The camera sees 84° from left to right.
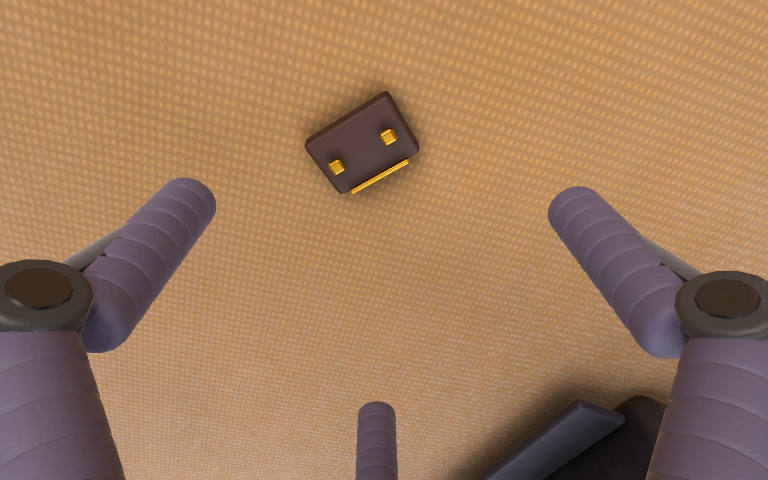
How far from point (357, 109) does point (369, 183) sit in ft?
0.13

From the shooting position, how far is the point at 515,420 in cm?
39.0

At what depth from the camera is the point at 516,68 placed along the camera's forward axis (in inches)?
8.46

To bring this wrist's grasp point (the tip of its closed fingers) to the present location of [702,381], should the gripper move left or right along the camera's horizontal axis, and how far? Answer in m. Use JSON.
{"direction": "right", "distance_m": 0.046}

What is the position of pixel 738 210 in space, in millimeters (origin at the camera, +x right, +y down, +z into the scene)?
(219, -18, 265)

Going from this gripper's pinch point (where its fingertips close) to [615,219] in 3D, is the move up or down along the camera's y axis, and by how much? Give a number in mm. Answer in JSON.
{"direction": "up", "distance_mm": 19}

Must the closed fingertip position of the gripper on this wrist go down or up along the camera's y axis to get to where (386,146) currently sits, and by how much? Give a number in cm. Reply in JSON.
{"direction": "up", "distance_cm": 6.4}

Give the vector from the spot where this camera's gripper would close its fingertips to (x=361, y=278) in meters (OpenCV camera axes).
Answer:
(-0.014, 0.012, 0.162)

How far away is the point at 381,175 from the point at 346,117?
35 millimetres

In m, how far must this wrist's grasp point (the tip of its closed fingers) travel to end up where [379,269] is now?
0.16

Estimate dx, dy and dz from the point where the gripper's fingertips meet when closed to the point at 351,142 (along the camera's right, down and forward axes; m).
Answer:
(-0.016, -0.065, 0.095)

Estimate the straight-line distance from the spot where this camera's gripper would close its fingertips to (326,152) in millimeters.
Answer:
119

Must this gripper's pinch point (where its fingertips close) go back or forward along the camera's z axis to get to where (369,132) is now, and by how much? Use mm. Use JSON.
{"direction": "forward", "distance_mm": 92}

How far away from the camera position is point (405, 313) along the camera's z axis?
31.1 cm

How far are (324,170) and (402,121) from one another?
50 millimetres

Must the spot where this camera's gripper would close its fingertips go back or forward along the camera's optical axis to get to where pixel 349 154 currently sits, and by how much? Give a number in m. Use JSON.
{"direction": "forward", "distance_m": 0.099}

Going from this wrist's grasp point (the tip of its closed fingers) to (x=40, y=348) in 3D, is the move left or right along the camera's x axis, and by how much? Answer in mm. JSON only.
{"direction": "left", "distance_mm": 46}

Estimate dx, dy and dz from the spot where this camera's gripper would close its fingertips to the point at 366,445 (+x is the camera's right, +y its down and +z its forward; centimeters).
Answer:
(-0.5, 5.4, 1.3)

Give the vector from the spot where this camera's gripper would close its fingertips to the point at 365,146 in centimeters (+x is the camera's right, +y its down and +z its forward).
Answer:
(-0.9, -6.4, 9.6)

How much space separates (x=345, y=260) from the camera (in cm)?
28.2
